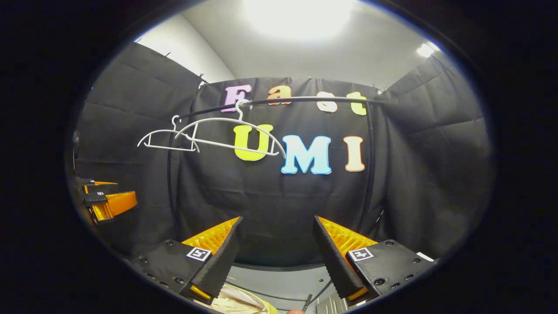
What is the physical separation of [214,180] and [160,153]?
1.980ft

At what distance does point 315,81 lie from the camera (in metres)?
1.068

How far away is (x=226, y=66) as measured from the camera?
2006 millimetres

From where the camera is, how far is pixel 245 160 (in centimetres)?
102.3

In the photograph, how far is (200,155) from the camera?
3.496ft

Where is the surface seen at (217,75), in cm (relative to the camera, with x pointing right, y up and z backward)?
(-112.3, 171.8, -186.7)

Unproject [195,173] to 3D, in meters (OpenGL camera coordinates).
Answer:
(-0.734, -0.132, -1.053)

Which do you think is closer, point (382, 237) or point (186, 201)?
point (382, 237)

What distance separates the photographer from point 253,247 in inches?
35.74

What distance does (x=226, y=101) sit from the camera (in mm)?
1108

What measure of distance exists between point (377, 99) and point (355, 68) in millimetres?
1448

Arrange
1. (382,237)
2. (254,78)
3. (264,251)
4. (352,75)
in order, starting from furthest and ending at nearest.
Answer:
1. (352,75)
2. (254,78)
3. (264,251)
4. (382,237)

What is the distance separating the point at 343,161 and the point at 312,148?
25.1cm

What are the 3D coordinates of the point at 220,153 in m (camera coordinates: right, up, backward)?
(-0.478, 0.066, -1.050)

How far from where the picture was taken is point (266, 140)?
3.369 feet

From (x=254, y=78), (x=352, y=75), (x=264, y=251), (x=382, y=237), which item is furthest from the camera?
(x=352, y=75)

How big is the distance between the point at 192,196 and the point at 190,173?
0.242m

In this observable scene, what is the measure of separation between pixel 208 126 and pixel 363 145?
1.316 meters

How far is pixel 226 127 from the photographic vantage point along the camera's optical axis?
42.76 inches

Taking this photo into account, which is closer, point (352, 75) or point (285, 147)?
point (285, 147)

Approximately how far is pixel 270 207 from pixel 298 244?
41.5cm

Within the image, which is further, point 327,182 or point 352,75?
point 352,75

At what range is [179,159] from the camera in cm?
105.8
